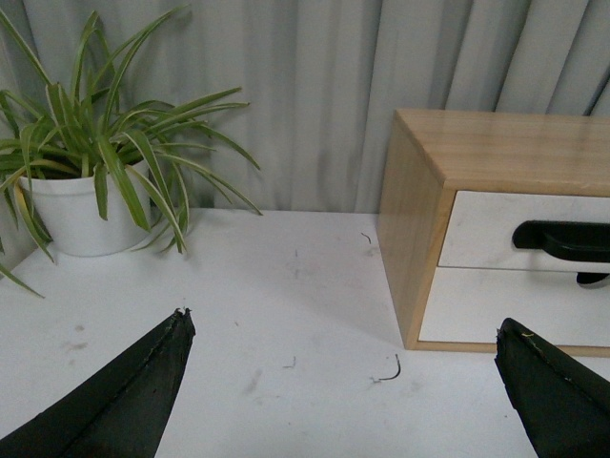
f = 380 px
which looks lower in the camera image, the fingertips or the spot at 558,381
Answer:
the spot at 558,381
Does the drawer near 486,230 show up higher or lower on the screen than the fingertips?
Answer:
higher
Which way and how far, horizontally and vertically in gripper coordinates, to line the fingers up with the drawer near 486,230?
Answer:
15.6 centimetres to the right, 9.9 centimetres down
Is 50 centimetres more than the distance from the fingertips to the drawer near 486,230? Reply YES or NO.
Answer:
YES
